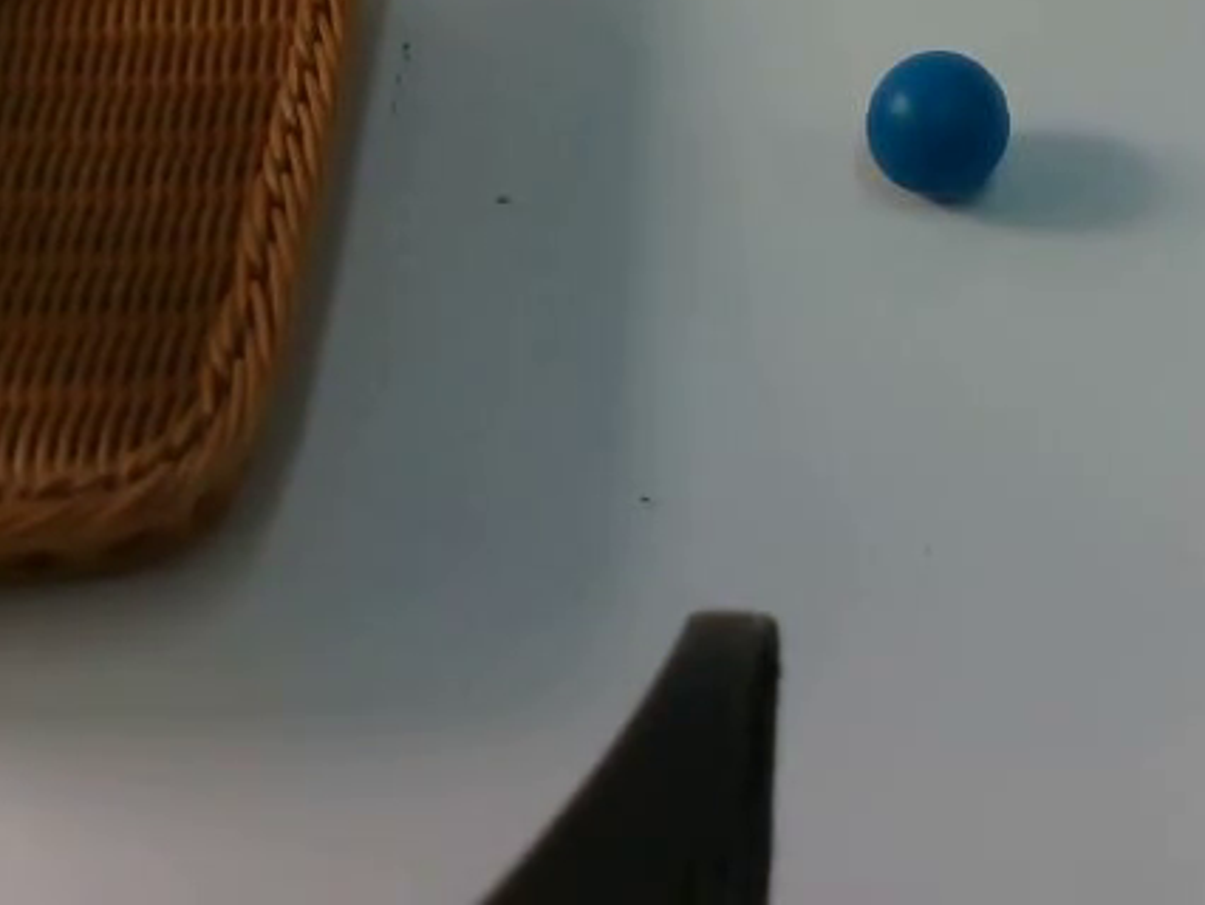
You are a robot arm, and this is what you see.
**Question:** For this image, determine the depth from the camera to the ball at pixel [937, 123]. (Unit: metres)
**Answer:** 0.493 metres.

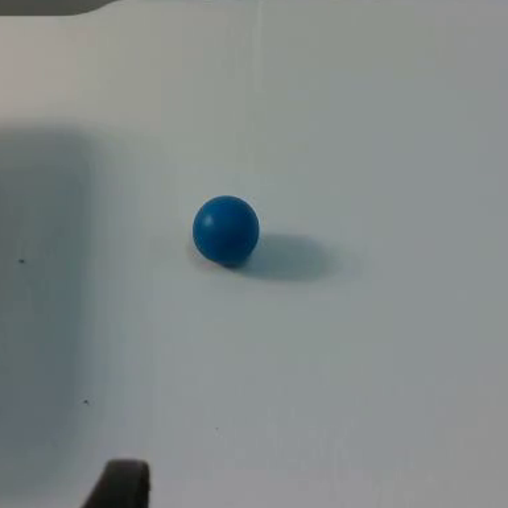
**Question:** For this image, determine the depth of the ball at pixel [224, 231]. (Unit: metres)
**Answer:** 0.493 metres.

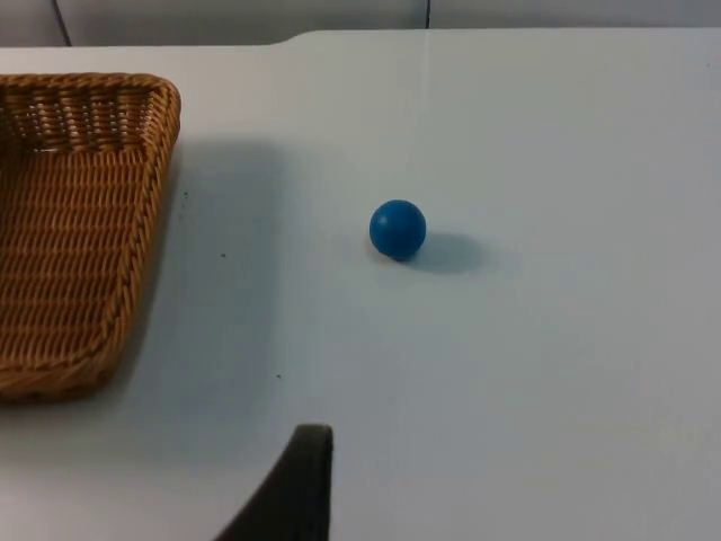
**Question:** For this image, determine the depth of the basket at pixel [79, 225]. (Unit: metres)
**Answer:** 0.527 metres.

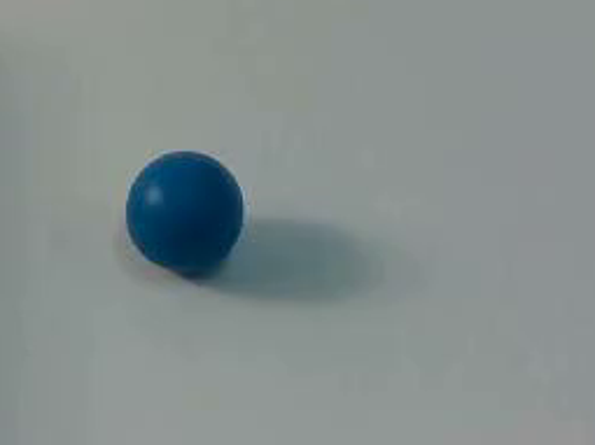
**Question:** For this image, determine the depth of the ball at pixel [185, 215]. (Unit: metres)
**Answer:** 0.494 metres.

